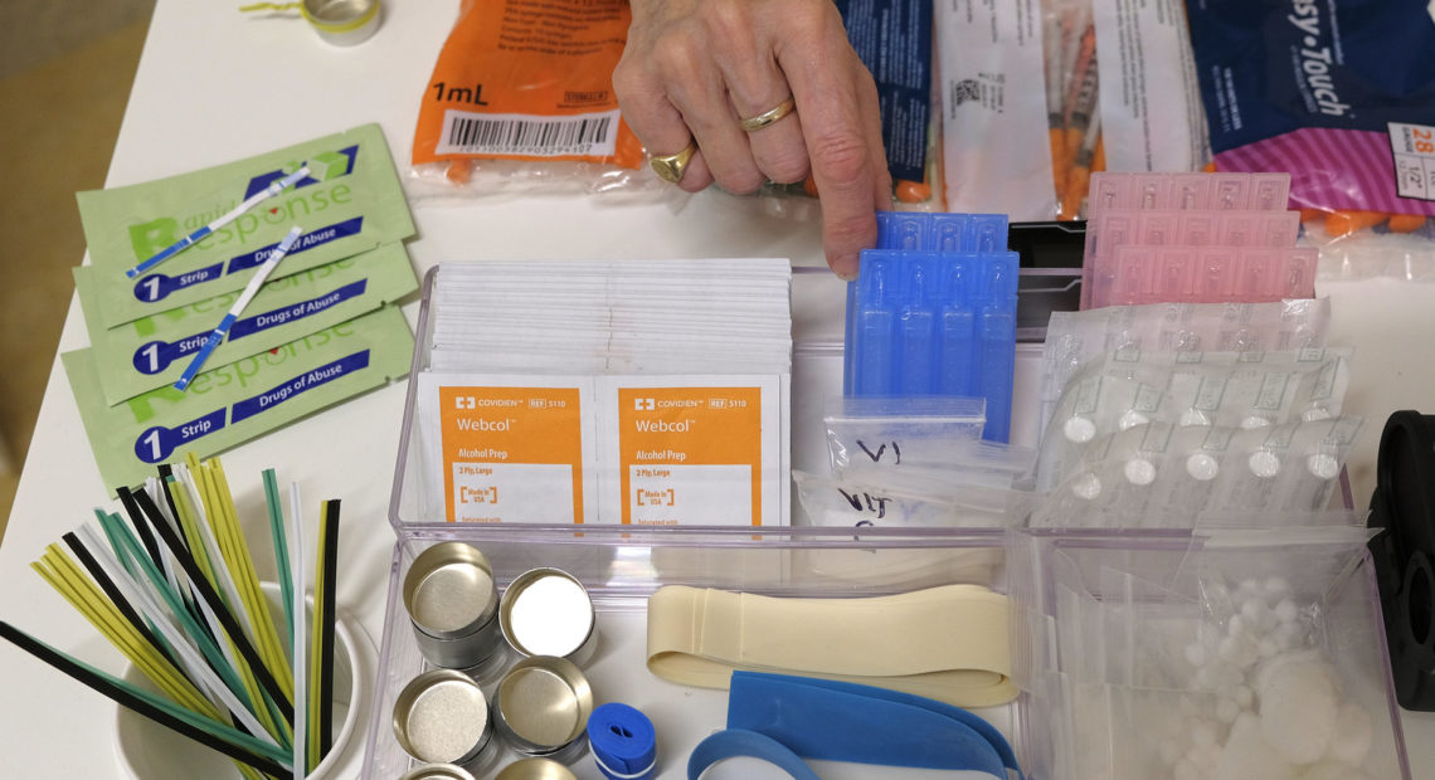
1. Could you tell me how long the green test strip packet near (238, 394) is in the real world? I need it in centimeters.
12cm.
